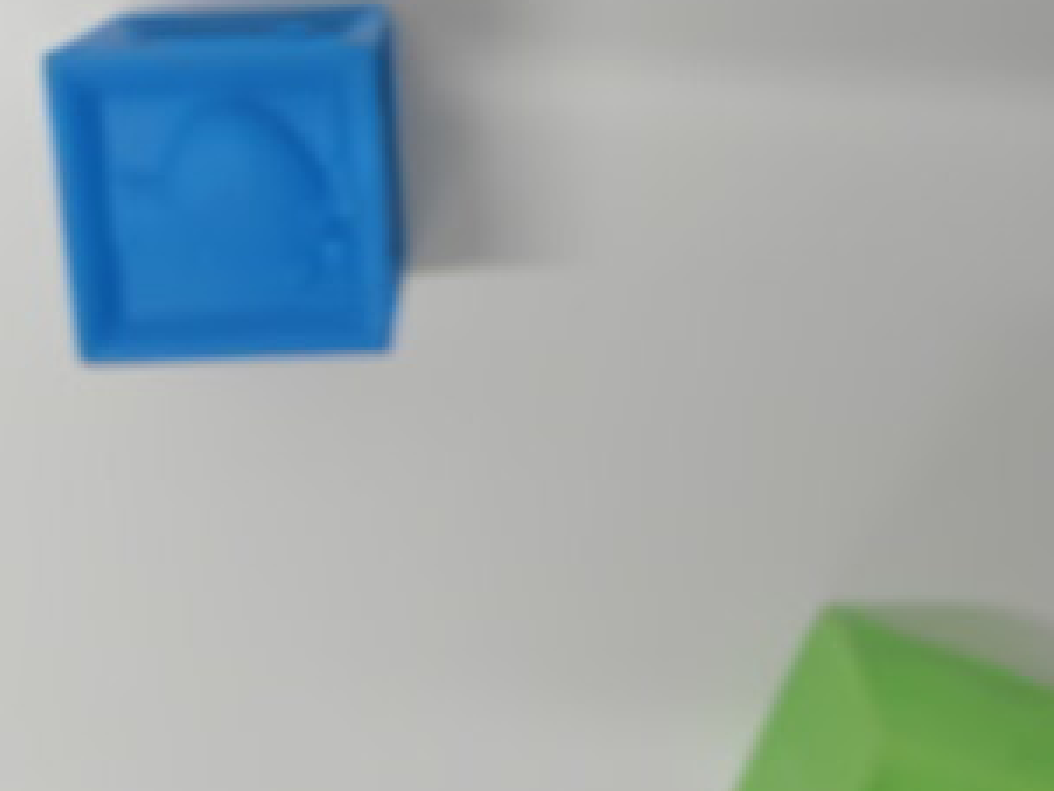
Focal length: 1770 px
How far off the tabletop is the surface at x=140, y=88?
about 5.0 centimeters
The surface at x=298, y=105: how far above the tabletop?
about 4.8 centimeters
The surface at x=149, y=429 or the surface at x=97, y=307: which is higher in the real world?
the surface at x=97, y=307
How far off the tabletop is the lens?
about 33.9 centimeters
